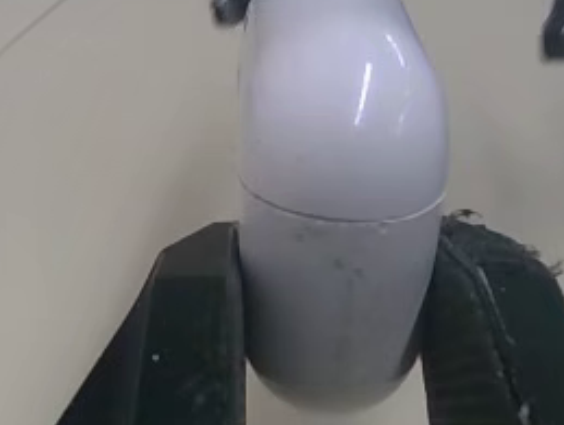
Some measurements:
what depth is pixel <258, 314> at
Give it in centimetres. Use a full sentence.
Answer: The distance between the lens and pixel <258, 314> is 8.3 cm.
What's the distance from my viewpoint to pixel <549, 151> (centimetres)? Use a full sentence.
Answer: From the viewpoint of this photo, pixel <549, 151> is 39.3 cm away.
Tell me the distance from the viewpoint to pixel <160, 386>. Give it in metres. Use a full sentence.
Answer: From the viewpoint of this photo, pixel <160, 386> is 0.067 m away.
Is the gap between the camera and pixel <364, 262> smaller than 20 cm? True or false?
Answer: true
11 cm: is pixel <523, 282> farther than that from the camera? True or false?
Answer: false
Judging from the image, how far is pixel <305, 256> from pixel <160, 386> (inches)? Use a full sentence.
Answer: The vector from pixel <305, 256> to pixel <160, 386> has a length of 0.7 in.
